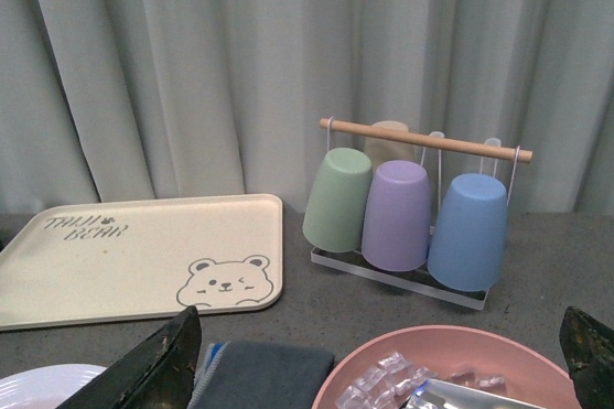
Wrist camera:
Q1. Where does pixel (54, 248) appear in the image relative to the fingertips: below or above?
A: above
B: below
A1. A

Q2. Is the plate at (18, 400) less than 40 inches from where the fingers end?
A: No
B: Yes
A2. B

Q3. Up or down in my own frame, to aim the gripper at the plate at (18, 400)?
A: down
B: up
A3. A

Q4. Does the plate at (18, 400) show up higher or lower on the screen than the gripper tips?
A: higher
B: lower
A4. B

